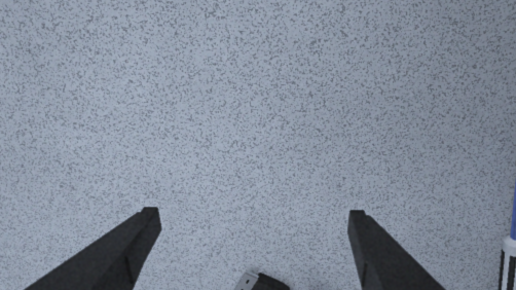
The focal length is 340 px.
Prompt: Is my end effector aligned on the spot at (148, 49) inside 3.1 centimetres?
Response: Nope.

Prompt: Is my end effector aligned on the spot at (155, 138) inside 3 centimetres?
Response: Nope.

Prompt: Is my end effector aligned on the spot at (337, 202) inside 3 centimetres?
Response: Nope.

